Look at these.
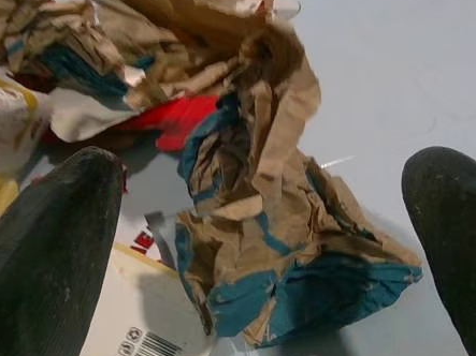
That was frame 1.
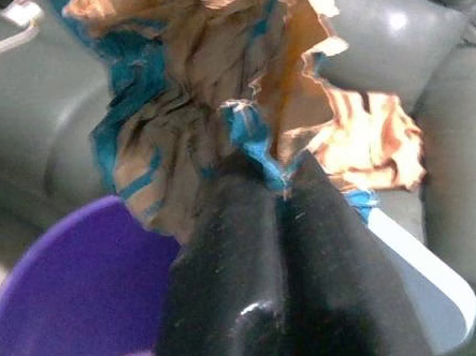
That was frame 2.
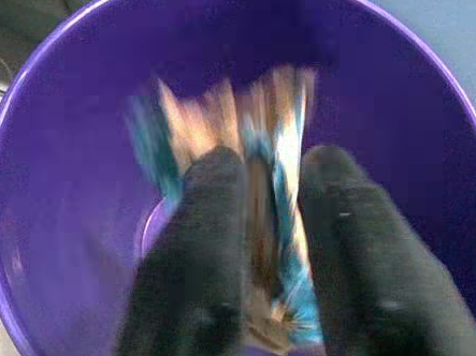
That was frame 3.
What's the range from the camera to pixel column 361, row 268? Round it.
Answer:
6 centimeters
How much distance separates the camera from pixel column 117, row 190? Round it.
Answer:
35 centimeters
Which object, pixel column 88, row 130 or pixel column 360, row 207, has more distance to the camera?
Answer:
pixel column 88, row 130
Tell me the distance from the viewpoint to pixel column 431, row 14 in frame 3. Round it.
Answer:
26 centimeters
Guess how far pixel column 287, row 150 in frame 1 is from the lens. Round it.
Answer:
9 centimeters
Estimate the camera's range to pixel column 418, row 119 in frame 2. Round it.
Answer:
84 centimeters
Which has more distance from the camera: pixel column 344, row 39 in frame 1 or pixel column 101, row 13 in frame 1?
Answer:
pixel column 344, row 39 in frame 1
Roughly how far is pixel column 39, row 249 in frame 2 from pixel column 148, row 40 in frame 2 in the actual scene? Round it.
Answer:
26 centimeters
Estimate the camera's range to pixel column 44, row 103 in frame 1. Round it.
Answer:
18 centimeters
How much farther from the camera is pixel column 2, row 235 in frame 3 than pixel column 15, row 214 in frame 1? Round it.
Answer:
15 centimeters
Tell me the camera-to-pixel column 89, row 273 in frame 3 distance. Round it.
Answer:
30 centimeters
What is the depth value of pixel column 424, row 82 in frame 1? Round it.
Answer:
22 centimeters
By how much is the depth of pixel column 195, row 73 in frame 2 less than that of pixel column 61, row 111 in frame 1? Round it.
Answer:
7 centimeters
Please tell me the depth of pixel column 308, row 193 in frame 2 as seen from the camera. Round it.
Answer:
7 centimeters
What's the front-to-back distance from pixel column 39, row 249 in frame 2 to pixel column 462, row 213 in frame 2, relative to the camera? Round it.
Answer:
26 centimeters
